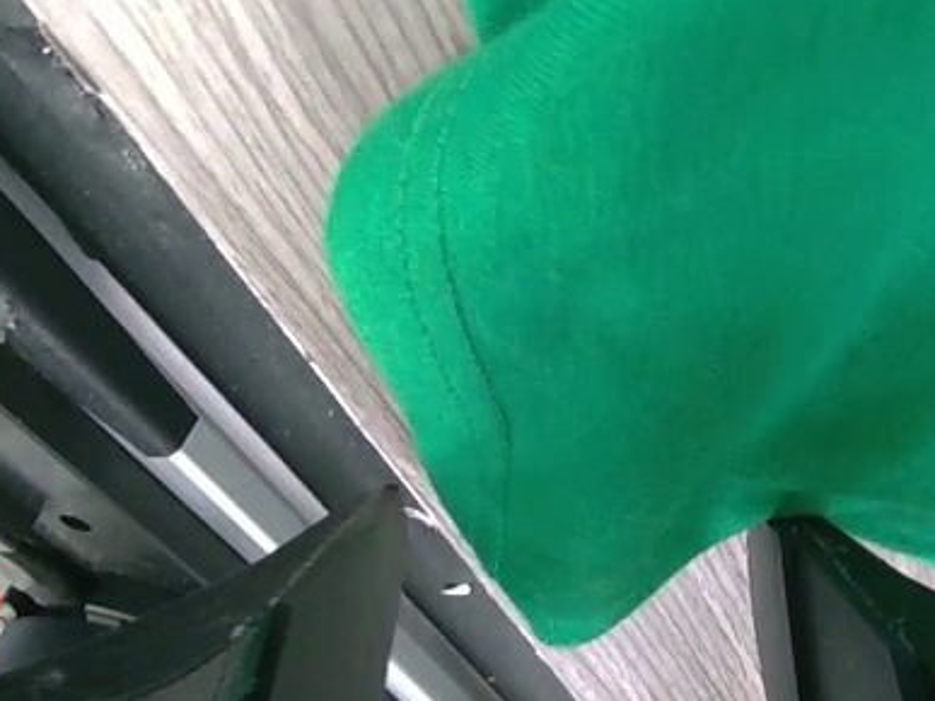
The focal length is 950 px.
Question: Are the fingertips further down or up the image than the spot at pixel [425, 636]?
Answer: Up

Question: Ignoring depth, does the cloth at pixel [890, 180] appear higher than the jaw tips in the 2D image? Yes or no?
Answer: Yes

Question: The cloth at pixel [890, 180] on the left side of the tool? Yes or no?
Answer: No

